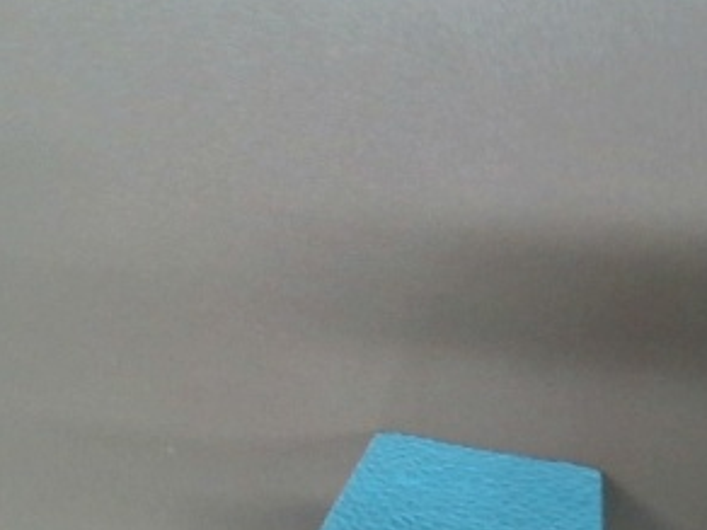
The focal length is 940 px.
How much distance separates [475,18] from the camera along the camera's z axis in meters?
0.222

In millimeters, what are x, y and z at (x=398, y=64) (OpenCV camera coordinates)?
(11, -48, 228)

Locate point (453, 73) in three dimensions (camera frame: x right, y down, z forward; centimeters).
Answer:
(2.4, -4.5, 22.6)

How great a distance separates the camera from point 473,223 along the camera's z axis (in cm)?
23.2

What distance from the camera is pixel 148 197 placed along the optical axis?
250mm

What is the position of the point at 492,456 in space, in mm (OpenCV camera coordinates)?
(37, 50, 241)

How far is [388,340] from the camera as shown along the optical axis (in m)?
0.243

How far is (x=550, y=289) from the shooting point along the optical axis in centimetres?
23.1

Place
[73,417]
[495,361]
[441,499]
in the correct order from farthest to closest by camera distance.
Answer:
1. [73,417]
2. [495,361]
3. [441,499]

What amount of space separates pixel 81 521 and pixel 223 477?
0.048 metres

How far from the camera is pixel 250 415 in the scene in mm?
256

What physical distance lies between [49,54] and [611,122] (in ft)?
0.464

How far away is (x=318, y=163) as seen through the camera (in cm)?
23.8

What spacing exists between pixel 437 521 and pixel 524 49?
0.111m

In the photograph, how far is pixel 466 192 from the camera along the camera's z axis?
0.757ft

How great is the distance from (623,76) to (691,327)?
0.207ft

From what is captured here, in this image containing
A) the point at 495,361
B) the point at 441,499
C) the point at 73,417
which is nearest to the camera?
the point at 441,499

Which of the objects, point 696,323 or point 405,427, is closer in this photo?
point 696,323

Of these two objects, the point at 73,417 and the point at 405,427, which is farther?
the point at 73,417

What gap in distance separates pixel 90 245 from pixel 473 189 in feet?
0.338

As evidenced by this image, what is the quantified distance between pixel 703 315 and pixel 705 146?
0.041 metres

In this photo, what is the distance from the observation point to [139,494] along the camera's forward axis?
26.9 cm

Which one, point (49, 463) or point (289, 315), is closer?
point (289, 315)
